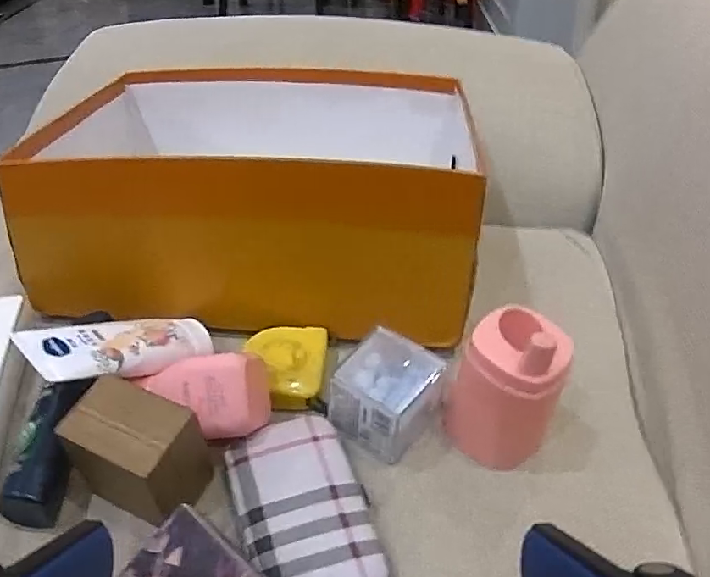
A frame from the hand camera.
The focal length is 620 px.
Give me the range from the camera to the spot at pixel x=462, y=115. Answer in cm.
About 44.0 centimetres
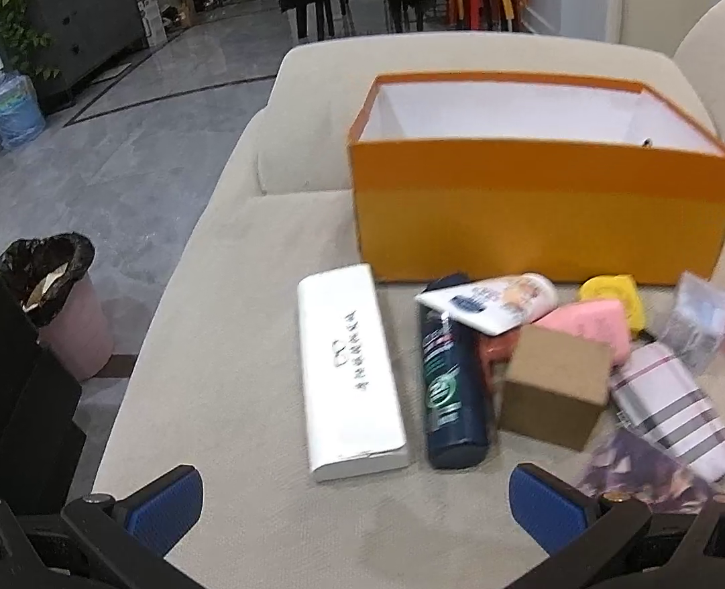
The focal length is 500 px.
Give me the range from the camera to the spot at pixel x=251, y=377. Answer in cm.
About 34.6 centimetres
